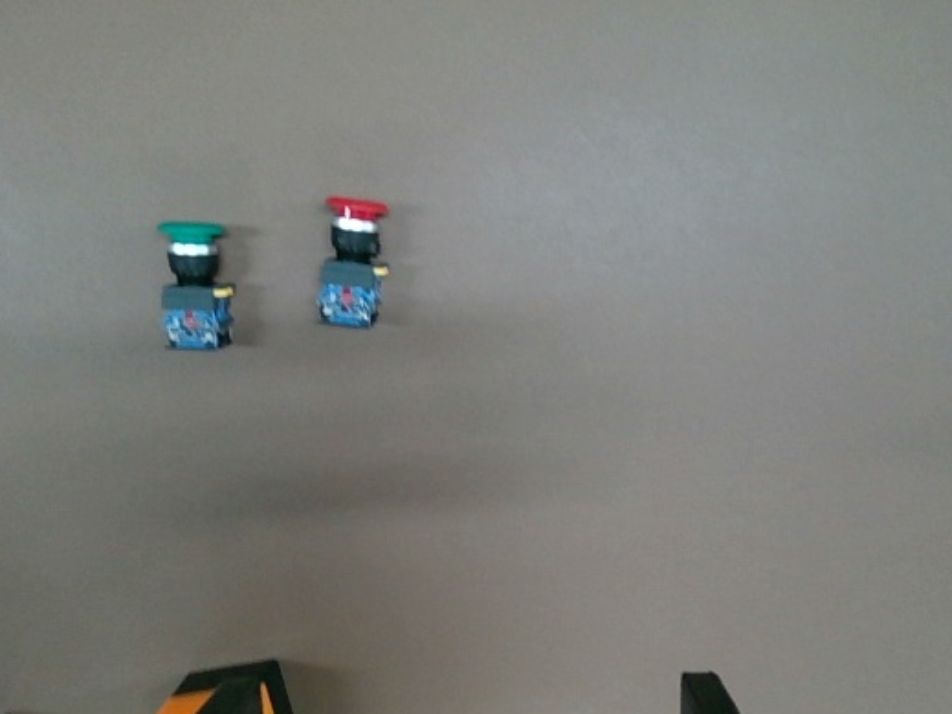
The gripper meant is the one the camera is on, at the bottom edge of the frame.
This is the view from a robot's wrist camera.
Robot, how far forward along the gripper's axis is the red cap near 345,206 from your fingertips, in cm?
29.3cm.

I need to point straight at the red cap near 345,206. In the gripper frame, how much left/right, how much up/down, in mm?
Left by 93mm and up by 164mm.

